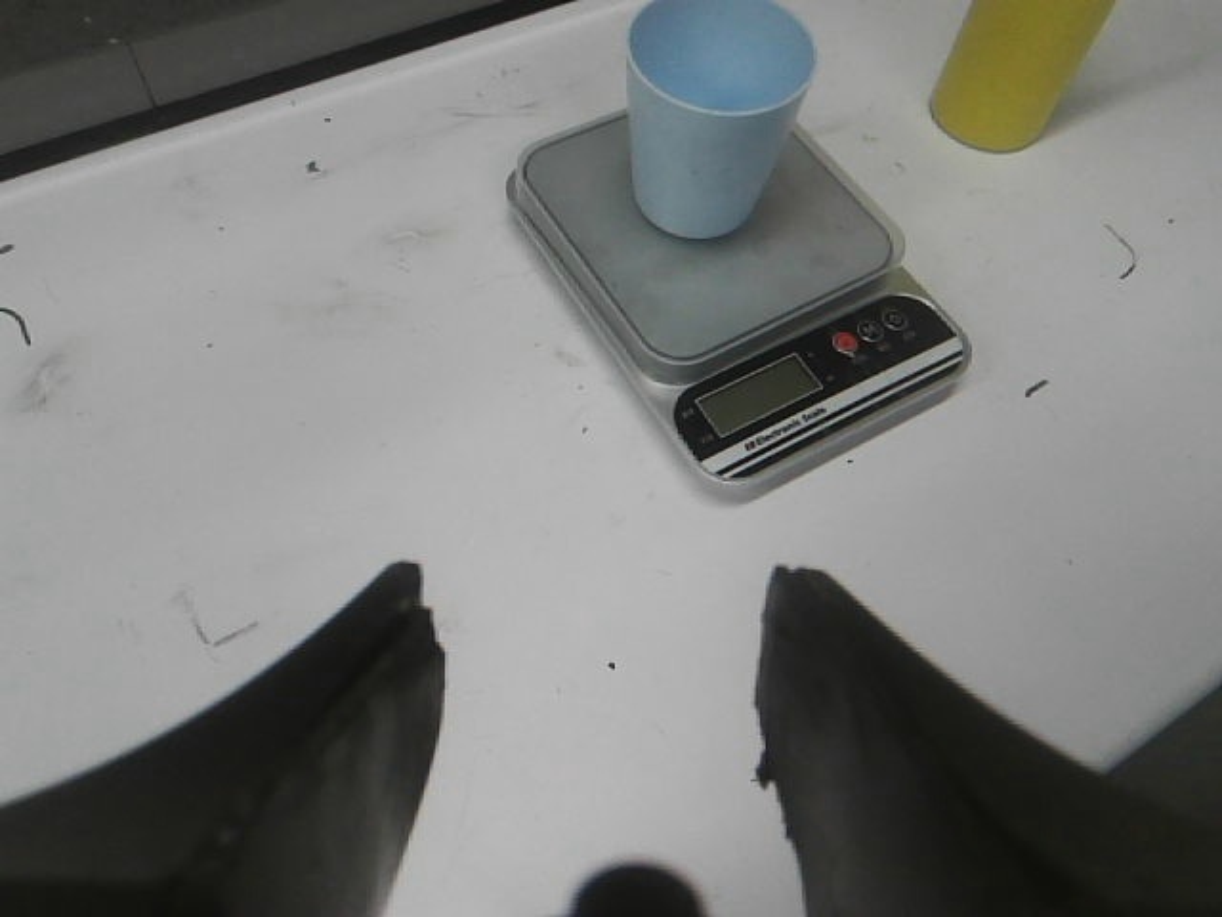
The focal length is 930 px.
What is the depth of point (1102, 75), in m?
0.565
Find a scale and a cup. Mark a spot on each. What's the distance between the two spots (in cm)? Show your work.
Scale: at (778, 342), depth ≈ 41.7 cm
Cup: at (718, 67), depth ≈ 41.0 cm
Difference in the image plane ≈ 12.2 cm
Depth difference = 41.7 − 41.0 = 0.7 cm
Straight-line distance = √(difference in the image plane² + depth difference²) = √(12.2² + 0.7²) = 12.2 cm
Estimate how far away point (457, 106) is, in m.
0.520
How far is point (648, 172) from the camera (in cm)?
40.1
